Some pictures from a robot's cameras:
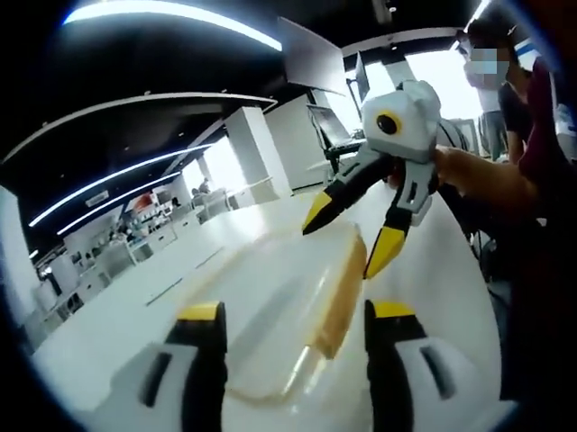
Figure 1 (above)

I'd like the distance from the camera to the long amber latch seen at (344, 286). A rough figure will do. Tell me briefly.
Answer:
Estimated at 12 centimetres.
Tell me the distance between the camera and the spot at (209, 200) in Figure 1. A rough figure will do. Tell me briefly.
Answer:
Roughly 269 centimetres from the viewpoint.
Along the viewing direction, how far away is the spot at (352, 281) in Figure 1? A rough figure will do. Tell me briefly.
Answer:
Around 13 centimetres.
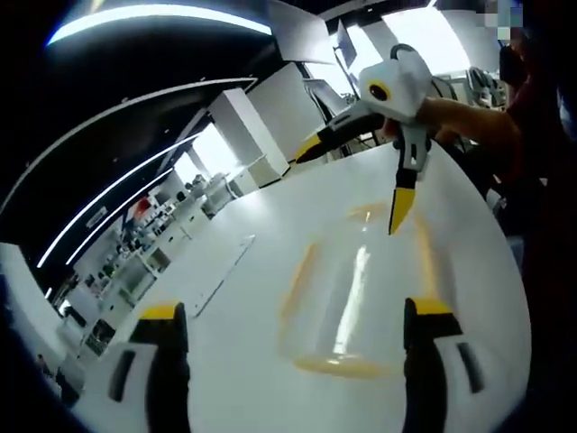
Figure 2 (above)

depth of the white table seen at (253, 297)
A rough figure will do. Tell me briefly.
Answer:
Close to 33 centimetres.
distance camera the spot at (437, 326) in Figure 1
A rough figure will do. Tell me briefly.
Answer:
Roughly 11 centimetres from the viewpoint.
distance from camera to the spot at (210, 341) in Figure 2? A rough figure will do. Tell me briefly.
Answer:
27 centimetres from the camera.
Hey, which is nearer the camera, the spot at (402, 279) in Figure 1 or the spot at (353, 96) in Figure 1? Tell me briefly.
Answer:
The spot at (402, 279) in Figure 1, I think.
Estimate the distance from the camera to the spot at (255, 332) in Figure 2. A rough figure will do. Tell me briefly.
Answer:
About 25 centimetres from the camera.
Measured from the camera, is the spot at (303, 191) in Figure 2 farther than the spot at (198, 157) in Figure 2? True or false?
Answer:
false
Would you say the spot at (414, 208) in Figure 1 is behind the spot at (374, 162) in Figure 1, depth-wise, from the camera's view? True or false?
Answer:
false
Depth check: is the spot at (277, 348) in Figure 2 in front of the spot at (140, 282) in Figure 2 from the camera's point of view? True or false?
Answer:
true
